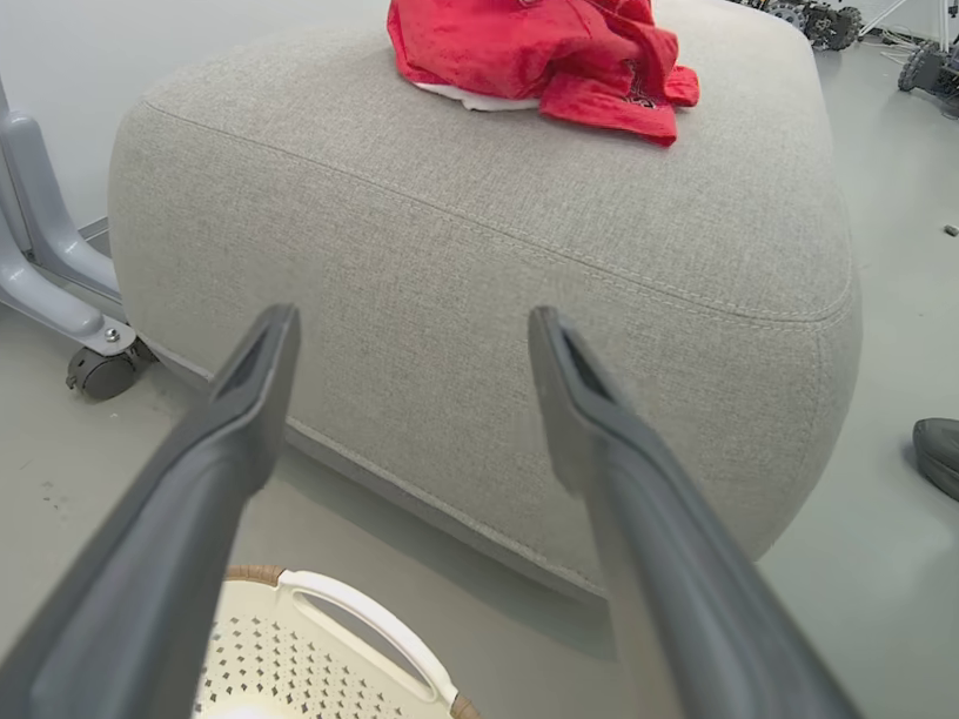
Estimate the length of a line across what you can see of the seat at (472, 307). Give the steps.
True size ≈ 55.3 cm
Opposite edges: (151, 343), (859, 265)
Apparent size = sqrt((859 - 151)^2 + (343 - 265)^2) = 712 px
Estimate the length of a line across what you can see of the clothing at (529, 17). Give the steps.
True size ≈ 19.1 cm
Opposite edges: (388, 17), (654, 17)
Apparent size = 654 - 388 = 266 px
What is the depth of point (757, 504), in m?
0.333
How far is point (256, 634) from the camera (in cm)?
39.3
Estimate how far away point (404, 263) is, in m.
0.364
